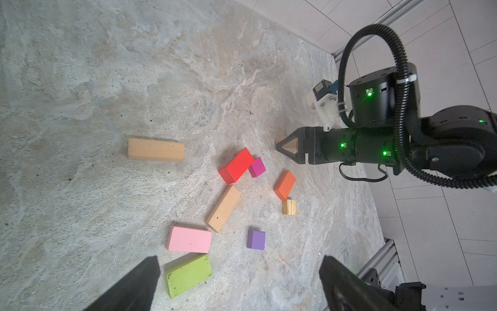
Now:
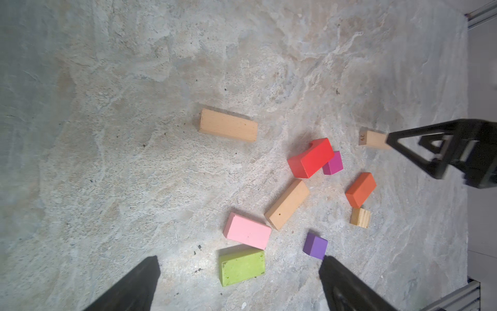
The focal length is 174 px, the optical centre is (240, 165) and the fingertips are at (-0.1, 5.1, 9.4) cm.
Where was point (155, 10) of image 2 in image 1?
[72, 61]
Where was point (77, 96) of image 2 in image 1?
out of view
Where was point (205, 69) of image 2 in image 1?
[129, 105]
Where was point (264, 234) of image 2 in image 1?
[206, 238]
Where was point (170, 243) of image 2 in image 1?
[108, 270]
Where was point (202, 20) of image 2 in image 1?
[121, 67]
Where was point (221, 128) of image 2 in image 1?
[149, 152]
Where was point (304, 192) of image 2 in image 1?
[236, 195]
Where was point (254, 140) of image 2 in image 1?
[183, 158]
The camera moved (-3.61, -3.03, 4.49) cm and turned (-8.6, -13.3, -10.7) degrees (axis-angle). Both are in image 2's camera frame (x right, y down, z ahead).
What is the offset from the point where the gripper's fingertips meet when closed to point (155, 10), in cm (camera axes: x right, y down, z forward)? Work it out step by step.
Match in image 1: (72, 61)
Lens distortion: small
Without the rotation = (72, 61) rotated by (8.6, 13.3, 10.7) degrees = (145, 18)
Disparity in x = 145 - 155 = -10 px
Pixels from centre = 145 - 240 = -95 px
Depth = (focal length * move right - pixels from centre * move ahead) / disparity = (174 * (-3.61) - (-95) * 4.49) / (-10) = (-628.14 - (-426.55)) / (-10) = -201.59 / (-10) = 20.2 cm
Right of the camera ≈ -9.8 cm
Down from the camera ≈ -16.9 cm
From the fingertips = (right, down, depth) - fingertips = (-9.8, -16.9, 20.2) - (-0.1, 5.1, 9.4) = (-9.7, -22.0, 10.8) cm
If I closed now, would that point be between the fingertips? no
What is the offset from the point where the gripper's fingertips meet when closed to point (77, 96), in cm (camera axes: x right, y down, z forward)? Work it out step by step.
Match in image 1: out of view, so can't triangulate
Estimated depth ≈ 17.3 cm
Right of the camera ≈ -16.2 cm
Down from the camera ≈ -6.5 cm
From the fingertips = (right, down, depth) - fingertips = (-16.2, -6.5, 17.3) - (-0.1, 5.1, 9.4) = (-16.1, -11.6, 7.9) cm
If I closed now, would that point be between the fingertips? no
